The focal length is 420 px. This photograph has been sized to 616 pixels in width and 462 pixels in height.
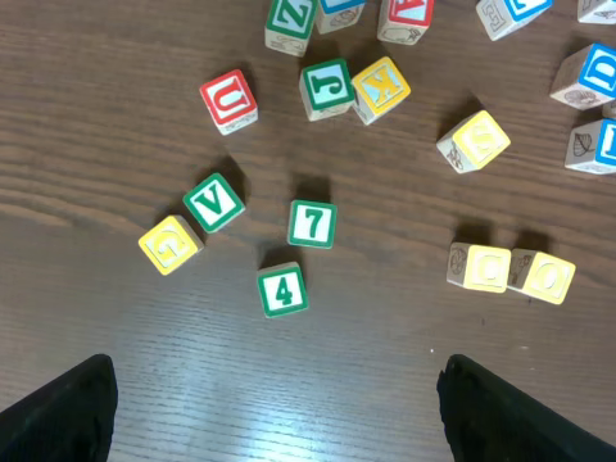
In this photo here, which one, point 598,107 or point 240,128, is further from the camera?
point 598,107

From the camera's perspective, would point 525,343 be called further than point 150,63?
Yes

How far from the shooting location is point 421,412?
0.324 meters

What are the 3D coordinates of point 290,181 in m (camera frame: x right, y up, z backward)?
(-0.013, 0.037, -0.310)

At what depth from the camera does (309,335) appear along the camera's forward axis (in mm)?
314

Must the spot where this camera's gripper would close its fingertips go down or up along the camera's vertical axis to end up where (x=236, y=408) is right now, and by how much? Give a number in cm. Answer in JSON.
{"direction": "down", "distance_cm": 10.0}

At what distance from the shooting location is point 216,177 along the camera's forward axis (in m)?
0.275

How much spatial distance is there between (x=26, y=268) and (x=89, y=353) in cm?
7.9

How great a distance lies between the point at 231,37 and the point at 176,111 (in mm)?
67

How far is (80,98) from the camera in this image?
0.963 ft

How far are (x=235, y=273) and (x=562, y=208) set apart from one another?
252 millimetres

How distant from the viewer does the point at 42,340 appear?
29.6 cm

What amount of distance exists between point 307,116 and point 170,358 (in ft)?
0.682

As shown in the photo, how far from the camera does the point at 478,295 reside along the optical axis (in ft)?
1.066

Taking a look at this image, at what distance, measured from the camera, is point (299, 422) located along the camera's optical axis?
0.315m

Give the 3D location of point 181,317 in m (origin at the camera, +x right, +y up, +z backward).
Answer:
(-0.095, -0.065, -0.305)

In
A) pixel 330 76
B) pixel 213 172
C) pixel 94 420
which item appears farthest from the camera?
pixel 213 172

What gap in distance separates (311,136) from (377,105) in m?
0.054

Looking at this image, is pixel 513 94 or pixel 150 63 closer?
pixel 150 63

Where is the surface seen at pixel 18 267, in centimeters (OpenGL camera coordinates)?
(-21.6, -2.7, -29.3)

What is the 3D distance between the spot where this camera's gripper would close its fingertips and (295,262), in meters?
0.199

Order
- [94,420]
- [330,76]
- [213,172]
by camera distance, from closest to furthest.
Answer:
1. [94,420]
2. [330,76]
3. [213,172]

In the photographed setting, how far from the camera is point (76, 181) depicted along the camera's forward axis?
0.968 feet

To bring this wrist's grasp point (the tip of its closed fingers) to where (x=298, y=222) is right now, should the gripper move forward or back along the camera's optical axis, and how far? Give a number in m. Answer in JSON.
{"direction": "forward", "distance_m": 0.186}

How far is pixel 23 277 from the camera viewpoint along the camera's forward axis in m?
0.293

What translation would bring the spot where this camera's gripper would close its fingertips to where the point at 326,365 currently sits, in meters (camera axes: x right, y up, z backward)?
(0.022, -0.067, -0.221)

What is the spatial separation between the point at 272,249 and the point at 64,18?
22.9cm
